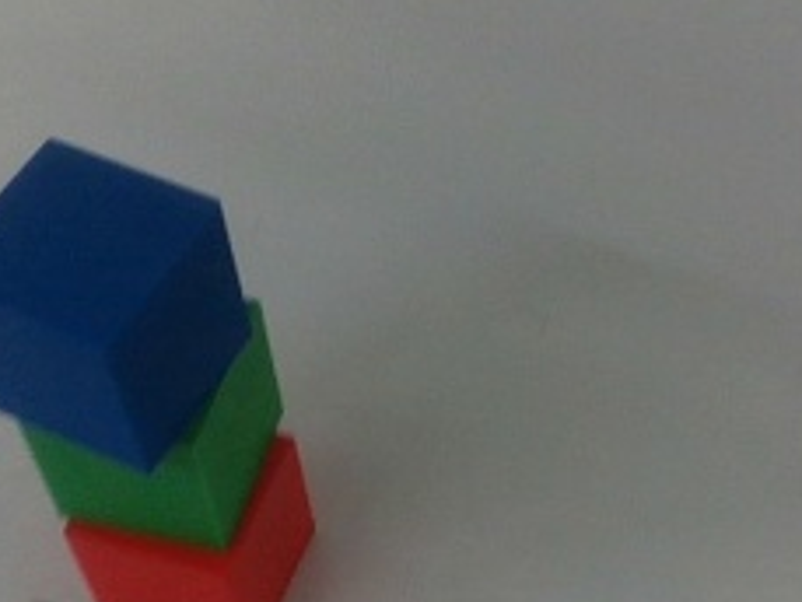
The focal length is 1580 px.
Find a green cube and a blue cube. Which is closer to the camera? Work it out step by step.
Green cube: pixel (183, 505), depth ≈ 41.4 cm
Blue cube: pixel (89, 281), depth ≈ 36.1 cm
Compare the depths: 36.1 < 41.4
Closer: blue cube
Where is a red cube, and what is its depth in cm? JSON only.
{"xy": [197, 596], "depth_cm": 44.2}
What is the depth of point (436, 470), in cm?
50.3
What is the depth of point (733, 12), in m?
0.623
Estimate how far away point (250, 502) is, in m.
0.436
